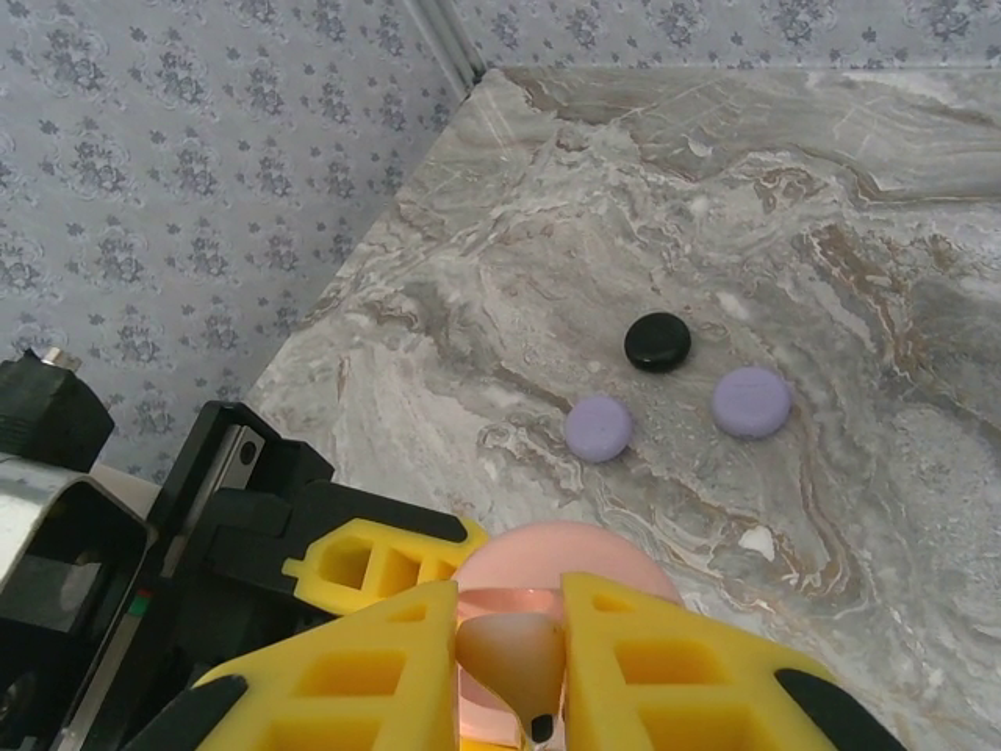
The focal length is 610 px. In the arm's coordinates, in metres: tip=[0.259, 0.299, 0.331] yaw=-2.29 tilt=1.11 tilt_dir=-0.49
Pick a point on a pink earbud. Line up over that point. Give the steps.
Pink earbud: pixel (513, 657)
Going straight down, the gripper lands at: (509, 607)
Gap right in the picture ≈ 0.003 m
Gap up in the picture ≈ -0.008 m
Picture right, in the arm's axes = (cos(yaw), sin(yaw)) = (cos(-2.29), sin(-2.29)) = (-0.659, -0.752)
Picture up, in the arm's axes = (-sin(yaw), cos(yaw)) = (0.752, -0.659)
Move = gap right * picture right + gap up * picture up = 0.003 * (-0.659, -0.752) + (-0.008) * (0.752, -0.659) = (-0.008, 0.003) m
New position = tip + move = (0.259, 0.299) + (-0.008, 0.003) = (0.251, 0.302) m
Length of the move = sqrt((-0.008)^2 + 0.003^2) = 0.009 m
Lined up to begin with (within 0.02 m)? 0.009 < 0.02, so yes
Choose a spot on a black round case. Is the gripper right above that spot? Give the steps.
Black round case: pixel (659, 340)
Going straight down, the gripper lands at: (509, 607)
Gap right in the picture ≈ -0.004 m
Gap up in the picture ≈ 0.258 m
Picture right, in the arm's axes = (cos(yaw), sin(yaw)) = (cos(-2.29), sin(-2.29)) = (-0.659, -0.752)
Picture up, in the arm's axes = (-sin(yaw), cos(yaw)) = (0.752, -0.659)
Move = gap right * picture right + gap up * picture up = -0.004 * (-0.659, -0.752) + 0.258 * (0.752, -0.659) = (0.197, -0.167) m
New position = tip + move = (0.259, 0.299) + (0.197, -0.167) = (0.456, 0.132) m
Length of the move = sqrt(0.197^2 + (-0.167)^2) = 0.258 m
Lined up (within 0.02 m)? 0.258 >= 0.02, so no
